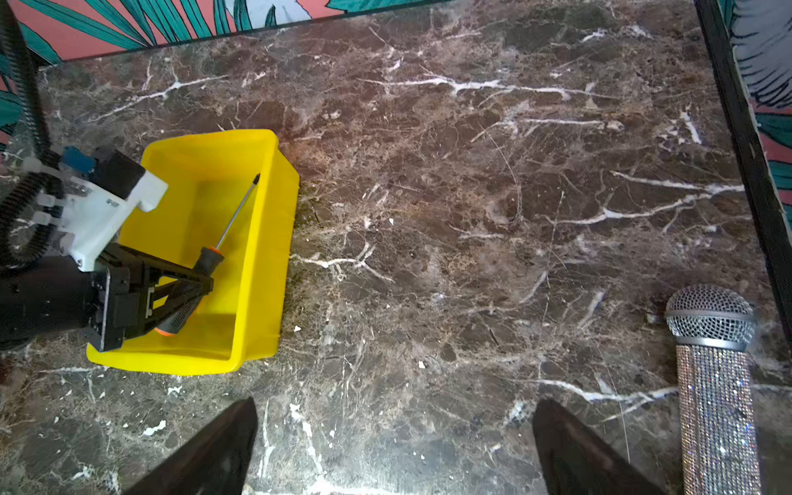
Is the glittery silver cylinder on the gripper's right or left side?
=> right
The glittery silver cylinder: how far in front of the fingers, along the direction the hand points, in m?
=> 0.074 m
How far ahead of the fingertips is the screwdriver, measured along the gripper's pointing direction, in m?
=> 0.213 m
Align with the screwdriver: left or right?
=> left
